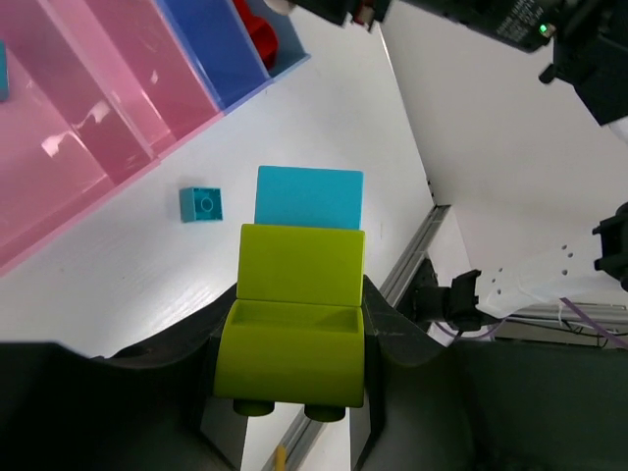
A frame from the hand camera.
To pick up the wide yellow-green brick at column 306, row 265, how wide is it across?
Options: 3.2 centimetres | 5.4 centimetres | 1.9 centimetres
1.9 centimetres
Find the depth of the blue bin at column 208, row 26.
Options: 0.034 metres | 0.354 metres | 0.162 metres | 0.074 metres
0.354 metres
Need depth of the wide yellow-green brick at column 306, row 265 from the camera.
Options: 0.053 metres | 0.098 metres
0.098 metres
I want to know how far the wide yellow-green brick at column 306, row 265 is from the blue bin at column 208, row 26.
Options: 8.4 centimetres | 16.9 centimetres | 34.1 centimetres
34.1 centimetres
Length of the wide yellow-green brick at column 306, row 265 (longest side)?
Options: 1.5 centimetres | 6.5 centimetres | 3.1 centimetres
3.1 centimetres
